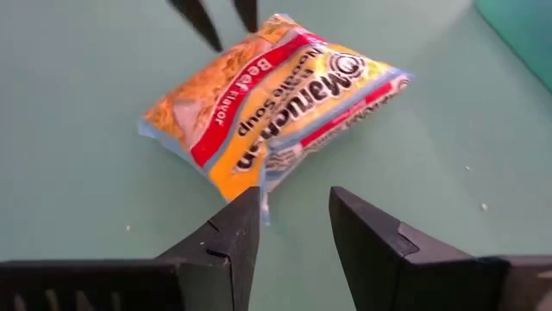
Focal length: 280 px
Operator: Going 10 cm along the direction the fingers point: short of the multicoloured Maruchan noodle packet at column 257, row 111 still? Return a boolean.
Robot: false
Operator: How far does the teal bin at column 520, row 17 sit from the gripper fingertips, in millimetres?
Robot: 225 mm from the fingertips.
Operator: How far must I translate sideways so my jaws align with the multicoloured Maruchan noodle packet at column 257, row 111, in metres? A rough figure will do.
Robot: 0.02 m to the left.
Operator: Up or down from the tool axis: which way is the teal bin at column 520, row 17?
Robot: The gripper should go up.
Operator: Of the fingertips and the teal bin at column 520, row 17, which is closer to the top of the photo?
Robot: The teal bin at column 520, row 17 is nearer the top of the photo than the fingertips.
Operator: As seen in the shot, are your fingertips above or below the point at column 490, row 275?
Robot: The fingertips appear above the point at column 490, row 275 in the shot.
